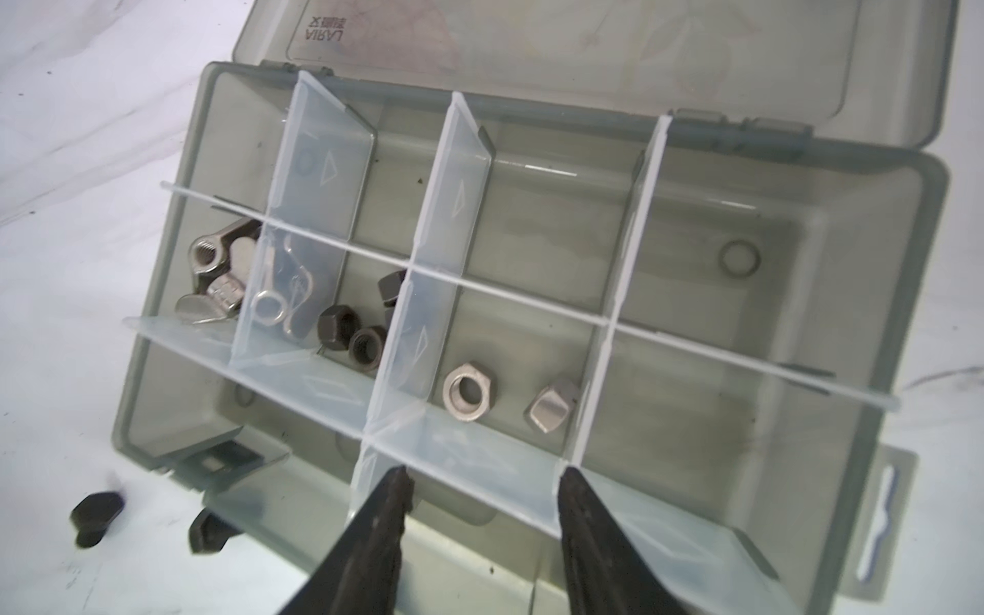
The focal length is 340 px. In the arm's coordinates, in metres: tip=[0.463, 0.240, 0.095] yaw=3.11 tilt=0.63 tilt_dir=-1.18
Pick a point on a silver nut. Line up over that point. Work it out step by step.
Silver nut: pixel (466, 411)
Going straight down, the gripper lands at: (520, 417)
Offset right in the image ≈ -0.025 m
Offset up in the image ≈ 0.003 m
Image right, in the arm's axes = (cos(yaw), sin(yaw)) = (cos(3.11), sin(3.11)) = (-1.000, 0.032)
Image up, in the arm's axes = (-sin(yaw), cos(yaw)) = (-0.032, -1.000)
Move = offset right × image right + offset up × image up = -0.025 × (-1.000, 0.032) + 0.003 × (-0.032, -1.000) = (0.025, -0.004) m
New position = tip + move = (0.463, 0.240) + (0.025, -0.004) = (0.488, 0.236) m
Distance to move = √(0.025² + (-0.004)²) = 0.025 m
Lined up before the move (within 0.02 m)? 0.025 ≥ 0.02, so no
